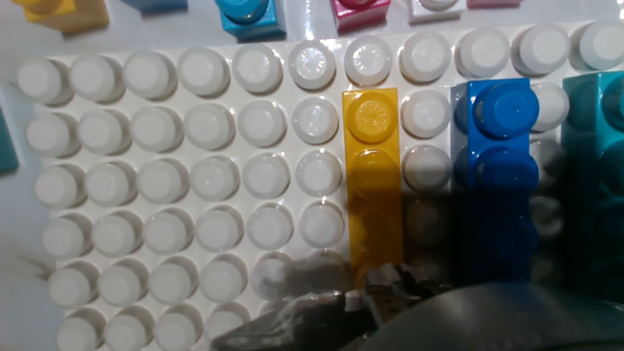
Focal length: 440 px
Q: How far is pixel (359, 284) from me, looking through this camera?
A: Maybe 26.2cm.
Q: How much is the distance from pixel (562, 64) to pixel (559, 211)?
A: I get 8.2cm.
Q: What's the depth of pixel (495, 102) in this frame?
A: Approximately 20.8cm.
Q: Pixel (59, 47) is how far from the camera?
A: About 29.3cm from the camera.
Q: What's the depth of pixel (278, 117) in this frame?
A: About 25.8cm from the camera.
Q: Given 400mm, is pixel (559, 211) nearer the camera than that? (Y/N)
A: Y
